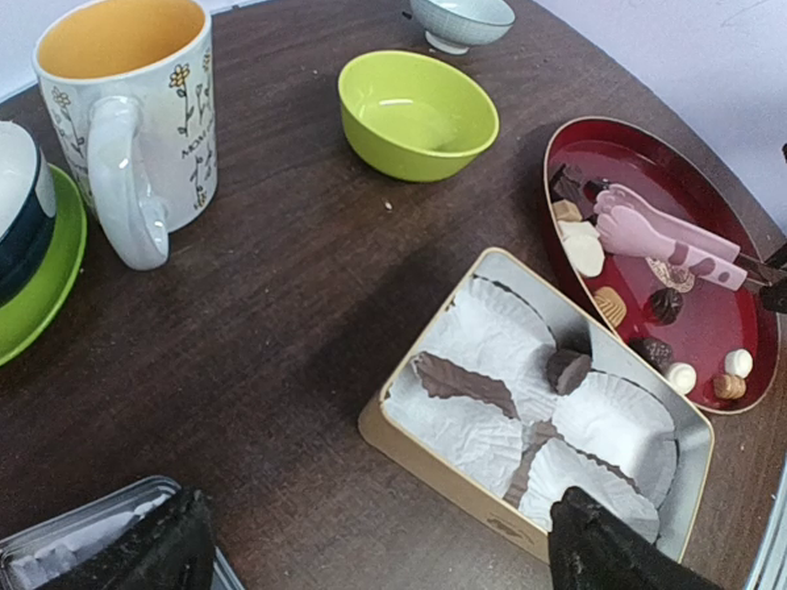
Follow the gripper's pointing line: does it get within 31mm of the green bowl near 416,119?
no
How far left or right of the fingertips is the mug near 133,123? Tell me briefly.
Something like 97mm left.
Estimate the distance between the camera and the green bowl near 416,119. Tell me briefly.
Looks like 325mm.
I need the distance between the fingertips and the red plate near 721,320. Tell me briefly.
The fingertips are 394mm from the red plate.
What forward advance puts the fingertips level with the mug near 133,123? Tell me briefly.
Something like 97mm.
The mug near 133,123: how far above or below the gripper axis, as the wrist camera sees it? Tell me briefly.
Shift 84mm up to line up.
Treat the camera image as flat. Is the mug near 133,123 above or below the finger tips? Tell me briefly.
The mug near 133,123 appears above the finger tips in the camera image.
